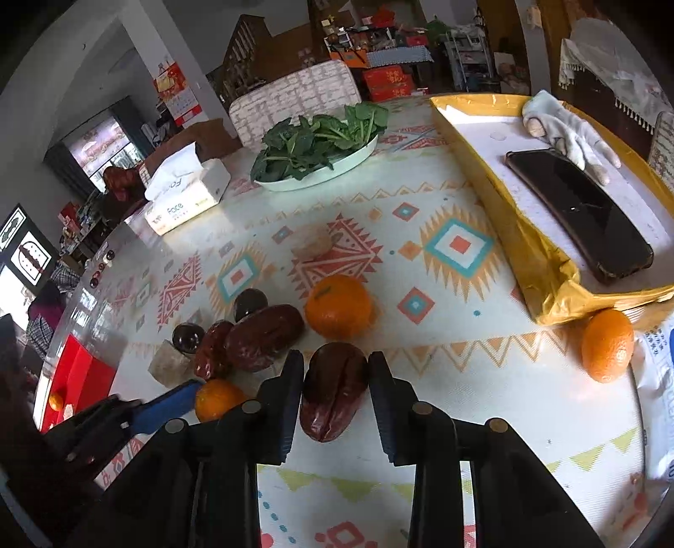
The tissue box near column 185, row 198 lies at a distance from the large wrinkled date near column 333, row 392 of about 360 mm.
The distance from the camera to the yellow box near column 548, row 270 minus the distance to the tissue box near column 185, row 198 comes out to -237 mm.
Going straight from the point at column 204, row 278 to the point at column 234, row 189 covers 189 mm.
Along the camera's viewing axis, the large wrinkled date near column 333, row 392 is 106 mm out.
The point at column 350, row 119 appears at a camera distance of 235 mm.
